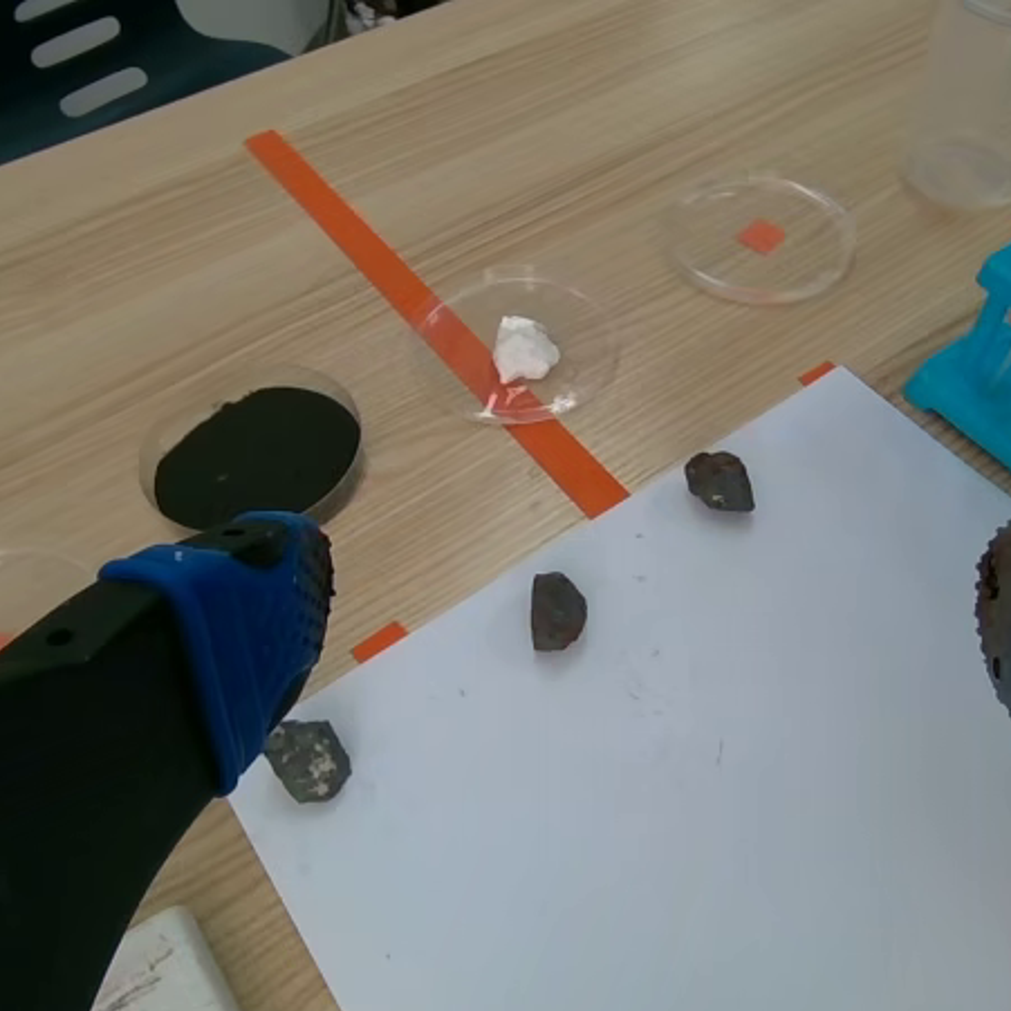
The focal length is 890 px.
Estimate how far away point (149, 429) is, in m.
0.37
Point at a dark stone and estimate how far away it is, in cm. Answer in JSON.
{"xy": [557, 604], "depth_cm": 29.8}
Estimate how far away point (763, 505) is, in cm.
34.1
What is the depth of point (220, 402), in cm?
37.3
